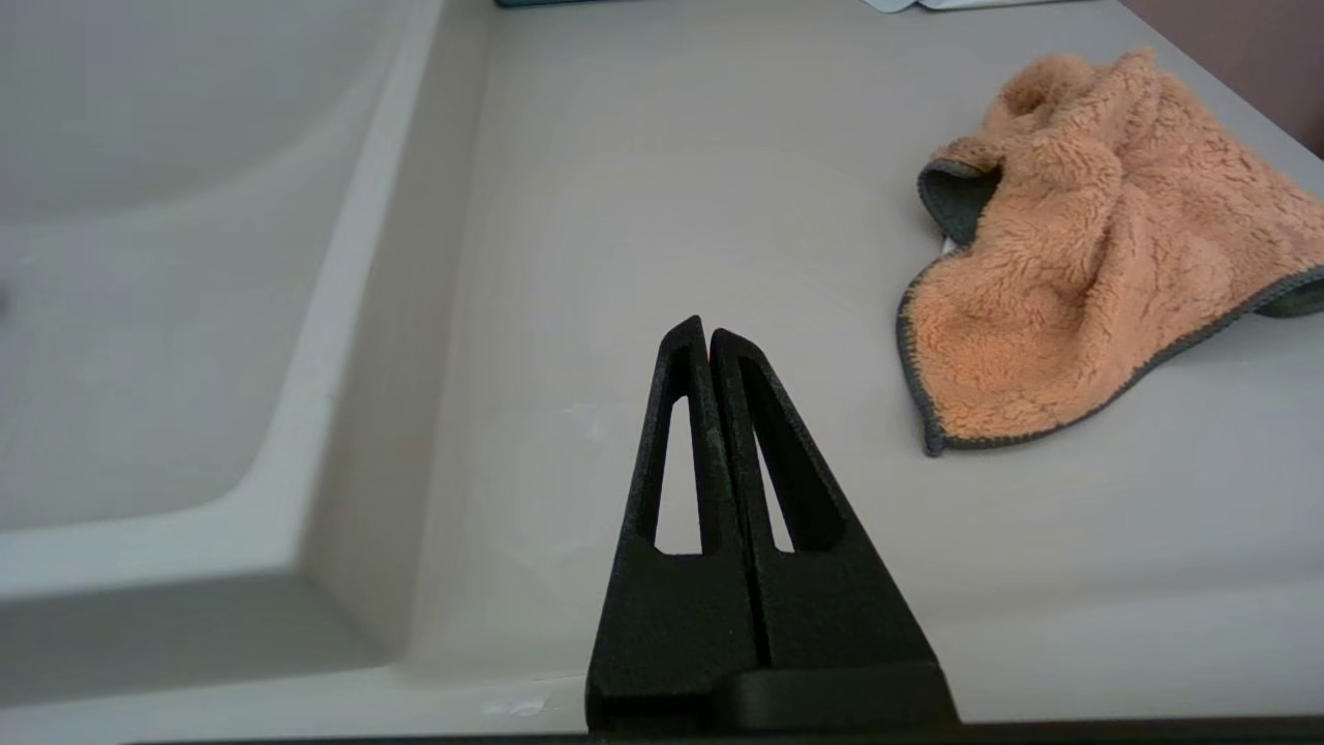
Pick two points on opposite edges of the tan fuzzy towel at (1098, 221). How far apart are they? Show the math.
True span ≈ 14.1 cm
Endpoints: (898, 313), (1250, 152)
Span in pixels = √((1250 − 898)² + (313 − 152)²) = 387 px
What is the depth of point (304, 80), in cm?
33.8
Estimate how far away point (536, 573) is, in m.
0.199
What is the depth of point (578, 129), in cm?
32.2
